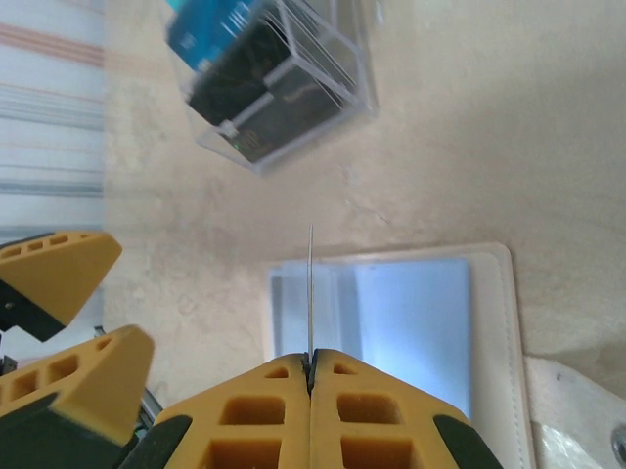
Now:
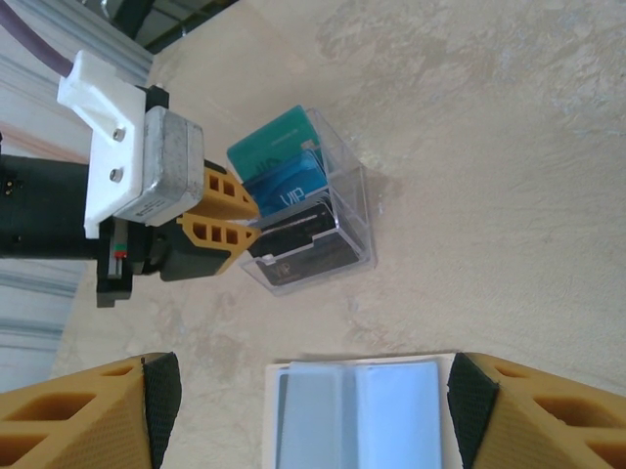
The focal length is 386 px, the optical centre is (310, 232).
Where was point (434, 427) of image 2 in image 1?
[465, 351]
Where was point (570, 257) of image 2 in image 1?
out of view
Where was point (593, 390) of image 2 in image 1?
on the gripper
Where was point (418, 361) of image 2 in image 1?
[440, 255]
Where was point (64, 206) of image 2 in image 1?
moved
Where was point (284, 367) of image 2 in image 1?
[276, 267]
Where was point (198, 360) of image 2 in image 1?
[201, 257]
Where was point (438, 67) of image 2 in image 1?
out of view
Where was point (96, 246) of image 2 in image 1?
moved
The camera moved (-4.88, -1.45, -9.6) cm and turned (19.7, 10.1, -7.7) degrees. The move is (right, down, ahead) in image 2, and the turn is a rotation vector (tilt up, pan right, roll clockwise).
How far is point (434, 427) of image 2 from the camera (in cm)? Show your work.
Same point in image 1: (465, 351)
Lens distortion: small
Corrected for the turn = (465, 351) rotated by (-19.7, -10.1, 7.7) degrees = (383, 528)
Shift in y = 528 − 427 = 101 px
Pixels from centre = 528 − 232 = 296 px
Depth = (focal length × move down − pixels from centre × move ahead) ÷ shift = (386 × (-1.45) − 296 × (-9.6)) ÷ 101 = (-559.7 − (-2841.6)) ÷ 101 = 2281.9 ÷ 101 = 22.6 cm
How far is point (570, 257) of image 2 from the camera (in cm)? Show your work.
Same point in image 1: out of view, so can't triangulate
Depth by eye ≈ 21.5 cm
